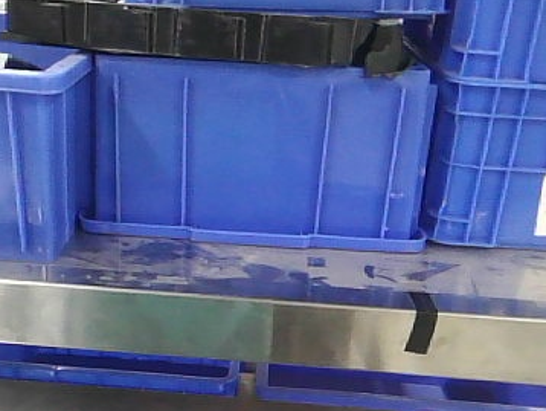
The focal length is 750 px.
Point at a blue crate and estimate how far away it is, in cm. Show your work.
Pixel: (243, 153)
Endpoints: (96, 147), (424, 160)
Apparent size = √((424 - 96)² + (160 - 147)²) = 328 px
Actual size ≈ 32.2 cm
Distance = focal length × actual size / apparent size = 750 × 32.2 / 328 = 73.6 cm
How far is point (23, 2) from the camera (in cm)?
70.3
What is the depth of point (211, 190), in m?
0.76
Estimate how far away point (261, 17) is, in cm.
68.4
